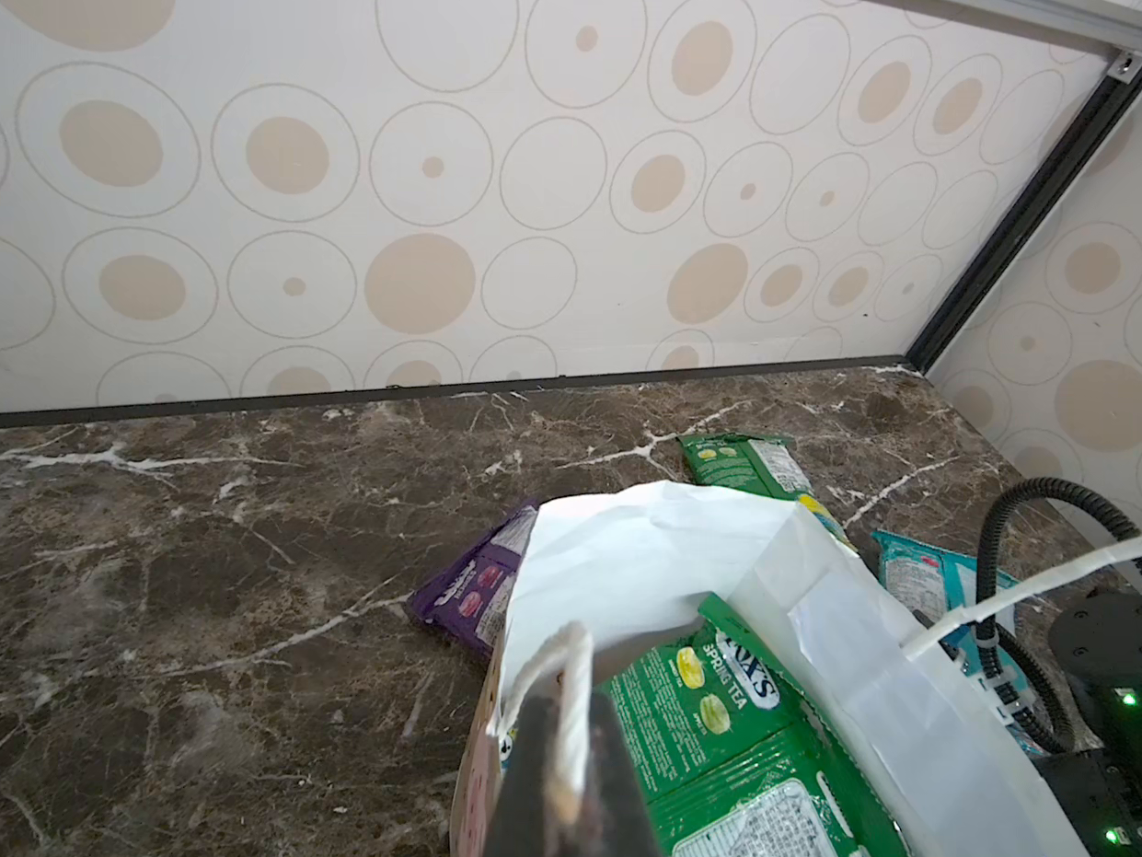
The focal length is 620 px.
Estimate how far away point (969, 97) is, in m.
0.669
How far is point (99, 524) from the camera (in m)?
0.451
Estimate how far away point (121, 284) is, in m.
0.489
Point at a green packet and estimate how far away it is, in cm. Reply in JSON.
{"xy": [772, 822], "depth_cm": 23.7}
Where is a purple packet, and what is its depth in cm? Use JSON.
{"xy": [466, 596], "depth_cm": 45.2}
